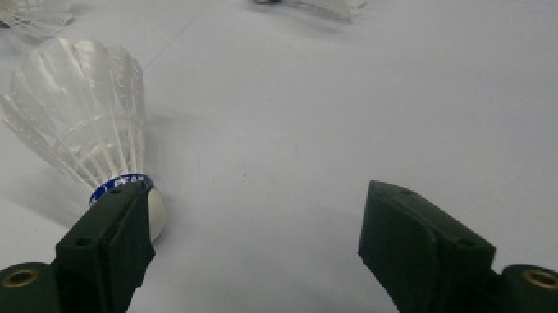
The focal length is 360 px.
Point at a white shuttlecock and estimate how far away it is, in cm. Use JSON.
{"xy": [73, 102], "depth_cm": 13.6}
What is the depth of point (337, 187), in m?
0.147
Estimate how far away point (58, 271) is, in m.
0.067
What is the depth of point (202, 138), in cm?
17.6
